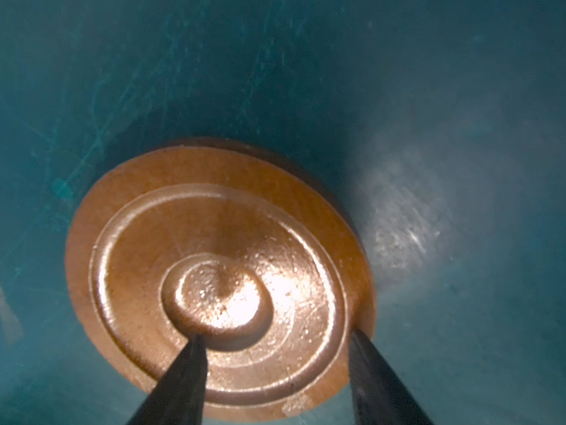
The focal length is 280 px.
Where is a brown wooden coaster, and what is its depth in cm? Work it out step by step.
Position in the image: (210, 246)
Edges: (74, 217), (351, 330)
Span in pixels = √((351 − 74)² + (330 − 217)²) = 299 px
Actual span ≈ 9.9 cm
Depth = focal length × actual span / span in pixels = 280 × 9.9 / 299 = 9.3 cm
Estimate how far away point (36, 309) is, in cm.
12.2
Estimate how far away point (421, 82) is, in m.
0.078
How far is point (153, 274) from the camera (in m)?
0.097
